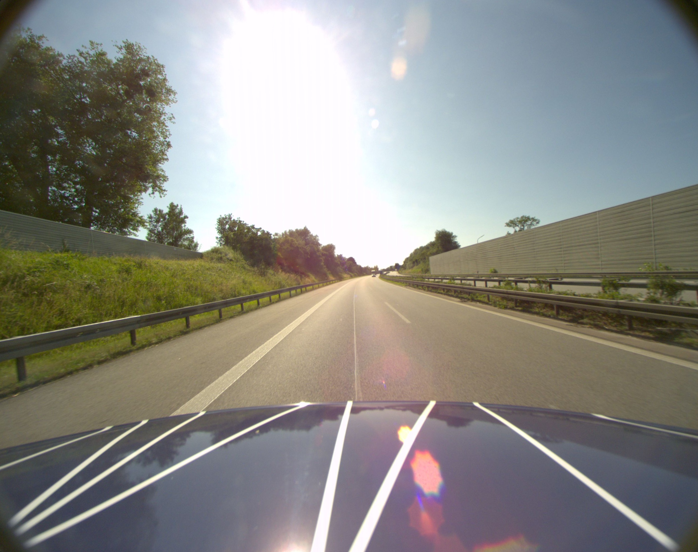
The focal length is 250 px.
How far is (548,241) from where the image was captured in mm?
28420

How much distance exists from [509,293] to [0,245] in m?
20.2

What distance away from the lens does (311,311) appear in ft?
37.8

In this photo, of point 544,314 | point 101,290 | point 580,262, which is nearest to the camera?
point 544,314

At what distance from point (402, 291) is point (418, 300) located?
717 centimetres

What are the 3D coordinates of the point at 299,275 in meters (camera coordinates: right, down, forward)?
(-8.58, -0.49, 41.52)

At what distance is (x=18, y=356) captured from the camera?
374 cm

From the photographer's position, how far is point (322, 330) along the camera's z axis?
7591mm

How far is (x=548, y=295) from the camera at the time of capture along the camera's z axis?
8868mm

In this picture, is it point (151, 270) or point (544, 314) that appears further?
point (151, 270)

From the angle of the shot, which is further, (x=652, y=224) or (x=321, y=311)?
(x=652, y=224)

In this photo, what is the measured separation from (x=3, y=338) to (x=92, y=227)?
97.6 feet

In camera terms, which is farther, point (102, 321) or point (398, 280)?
point (398, 280)

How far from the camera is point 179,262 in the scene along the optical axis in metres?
17.8

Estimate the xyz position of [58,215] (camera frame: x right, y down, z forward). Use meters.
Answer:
(-28.74, -6.17, 24.12)

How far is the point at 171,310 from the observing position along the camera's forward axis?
1183 centimetres

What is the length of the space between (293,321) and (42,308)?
7420 mm

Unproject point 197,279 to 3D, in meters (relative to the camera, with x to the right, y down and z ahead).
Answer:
(-9.91, 0.08, 15.91)

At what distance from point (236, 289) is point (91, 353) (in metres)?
12.4

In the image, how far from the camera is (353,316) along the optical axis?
32.7ft

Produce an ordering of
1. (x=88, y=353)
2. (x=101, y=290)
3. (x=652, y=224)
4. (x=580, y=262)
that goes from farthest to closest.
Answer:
(x=580, y=262) > (x=652, y=224) > (x=101, y=290) > (x=88, y=353)

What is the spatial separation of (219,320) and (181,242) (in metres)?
47.9

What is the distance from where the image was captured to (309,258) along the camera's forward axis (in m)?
63.4
